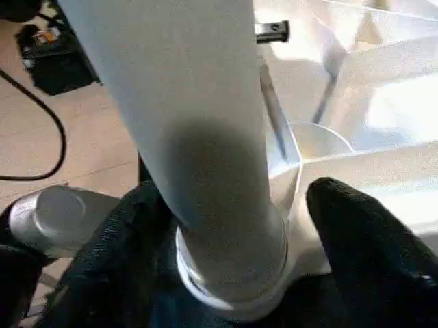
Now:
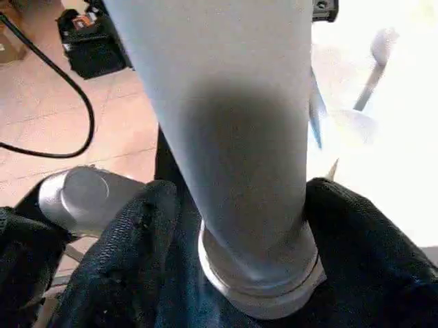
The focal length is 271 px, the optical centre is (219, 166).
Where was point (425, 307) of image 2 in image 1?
on the gripper
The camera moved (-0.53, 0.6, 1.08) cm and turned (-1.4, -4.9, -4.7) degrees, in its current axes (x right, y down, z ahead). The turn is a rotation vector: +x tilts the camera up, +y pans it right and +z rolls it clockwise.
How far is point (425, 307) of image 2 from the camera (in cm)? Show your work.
Same point in image 1: it moves with the camera, so can't triangulate
Estimated depth ≈ 5.2 cm
